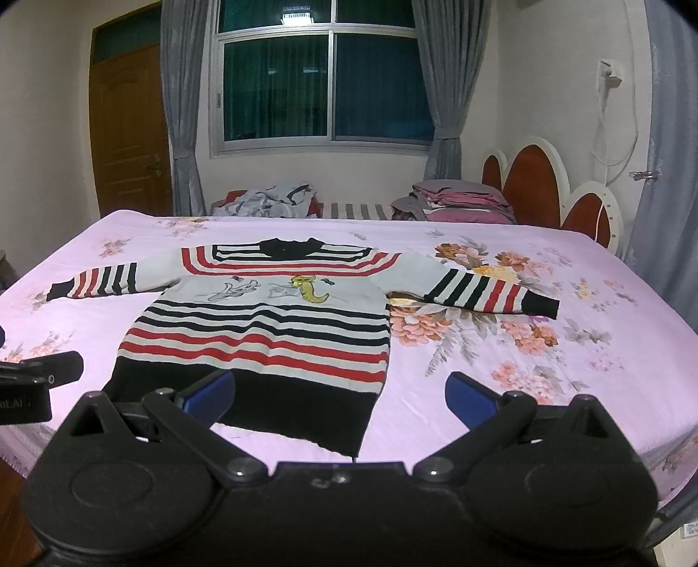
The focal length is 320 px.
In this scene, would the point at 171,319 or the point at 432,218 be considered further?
the point at 432,218

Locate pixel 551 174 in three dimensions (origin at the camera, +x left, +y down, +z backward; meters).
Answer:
(-1.063, -0.619, -1.317)

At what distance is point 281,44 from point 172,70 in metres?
0.82

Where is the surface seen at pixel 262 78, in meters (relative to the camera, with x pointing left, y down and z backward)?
(0.597, -1.617, -1.954)

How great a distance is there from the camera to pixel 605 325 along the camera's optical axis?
0.50m

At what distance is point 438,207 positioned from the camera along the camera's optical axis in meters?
1.45

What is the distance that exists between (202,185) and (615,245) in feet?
8.68

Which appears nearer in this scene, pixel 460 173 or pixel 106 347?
pixel 106 347

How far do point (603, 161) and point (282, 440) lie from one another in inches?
60.75

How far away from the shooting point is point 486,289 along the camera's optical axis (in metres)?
0.63

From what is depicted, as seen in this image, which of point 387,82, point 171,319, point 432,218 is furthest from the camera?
point 387,82

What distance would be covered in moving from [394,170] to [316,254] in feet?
5.78

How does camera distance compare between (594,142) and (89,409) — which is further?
(594,142)

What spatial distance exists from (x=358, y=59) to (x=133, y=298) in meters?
2.25

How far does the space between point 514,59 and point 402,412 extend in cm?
235.1

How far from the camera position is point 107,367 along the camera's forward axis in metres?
0.39

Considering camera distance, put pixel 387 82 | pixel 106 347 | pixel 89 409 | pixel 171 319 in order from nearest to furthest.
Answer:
pixel 89 409
pixel 106 347
pixel 171 319
pixel 387 82

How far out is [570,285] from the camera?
0.65 meters

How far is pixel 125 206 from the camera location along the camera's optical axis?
89.26 inches

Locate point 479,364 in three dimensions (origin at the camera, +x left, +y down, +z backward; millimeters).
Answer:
(-203, 102, -446)

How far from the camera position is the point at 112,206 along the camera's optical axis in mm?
2259

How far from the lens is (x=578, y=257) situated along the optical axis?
77.6cm

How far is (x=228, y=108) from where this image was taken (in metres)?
2.06
